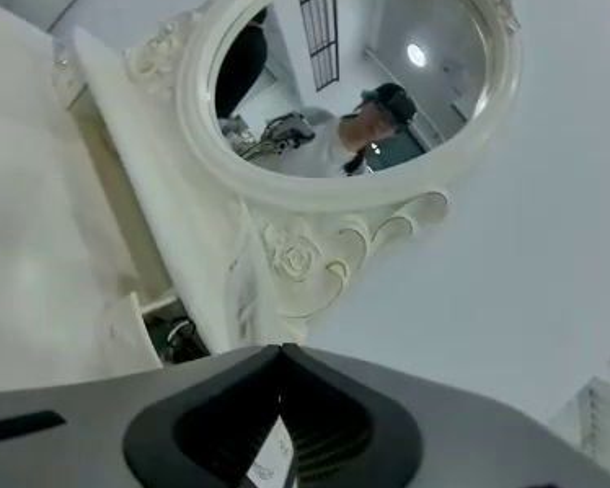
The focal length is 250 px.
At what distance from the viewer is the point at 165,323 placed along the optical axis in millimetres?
232

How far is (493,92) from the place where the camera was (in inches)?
12.45

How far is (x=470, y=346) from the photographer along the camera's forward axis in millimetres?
372

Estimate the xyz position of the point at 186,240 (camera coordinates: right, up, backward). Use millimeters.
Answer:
(-158, 3, -311)

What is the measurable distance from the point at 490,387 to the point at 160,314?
0.569 metres

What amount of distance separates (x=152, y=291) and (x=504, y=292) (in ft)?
1.818

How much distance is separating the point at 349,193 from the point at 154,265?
0.318 m

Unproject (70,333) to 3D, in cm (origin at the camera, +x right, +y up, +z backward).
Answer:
(-22.8, -9.3, -18.0)

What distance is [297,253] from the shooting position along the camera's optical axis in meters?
0.349

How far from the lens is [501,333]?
14.41 inches

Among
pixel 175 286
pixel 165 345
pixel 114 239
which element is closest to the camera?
pixel 165 345

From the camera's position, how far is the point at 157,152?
0.363 meters

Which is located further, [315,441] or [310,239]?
[310,239]

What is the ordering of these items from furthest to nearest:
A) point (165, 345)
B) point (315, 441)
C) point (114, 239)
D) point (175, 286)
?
point (114, 239) → point (175, 286) → point (165, 345) → point (315, 441)

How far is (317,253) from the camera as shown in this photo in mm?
357

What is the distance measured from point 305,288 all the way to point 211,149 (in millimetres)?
263

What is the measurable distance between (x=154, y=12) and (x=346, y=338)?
82.5 centimetres

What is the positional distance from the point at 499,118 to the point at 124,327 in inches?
21.99

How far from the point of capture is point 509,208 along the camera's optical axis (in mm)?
331

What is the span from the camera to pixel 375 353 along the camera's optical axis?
0.387 m

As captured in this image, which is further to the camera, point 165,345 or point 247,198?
point 247,198

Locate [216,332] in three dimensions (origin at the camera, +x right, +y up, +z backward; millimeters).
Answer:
(-100, -101, -264)

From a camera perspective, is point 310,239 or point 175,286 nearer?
point 175,286
